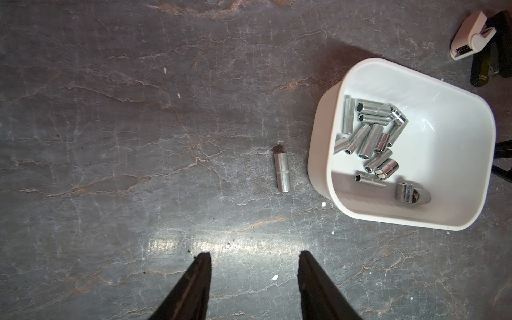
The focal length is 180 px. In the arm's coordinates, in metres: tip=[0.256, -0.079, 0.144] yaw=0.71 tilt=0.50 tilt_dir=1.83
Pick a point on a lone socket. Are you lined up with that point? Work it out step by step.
Lone socket: at (282, 172)
Going straight down, the gripper lands at: (229, 199)
Offset right in the image: about 0.065 m
Offset up in the image: about 0.031 m
Image right, in the arm's axes = (cos(yaw), sin(yaw)) = (cos(0.71), sin(0.71)) = (0.758, 0.652)
Image up, in the arm's axes = (-sin(yaw), cos(yaw)) = (-0.652, 0.758)
Move = offset right * image right + offset up * image up = 0.065 * (0.758, 0.652) + 0.031 * (-0.652, 0.758) = (0.029, 0.066) m
New position = tip + move = (0.256, -0.079) + (0.029, 0.066) = (0.285, -0.013) m
Distance to move = sqrt(0.029^2 + 0.066^2) = 0.072 m
Lined up (within 0.02 m)? 0.072 >= 0.02, so no
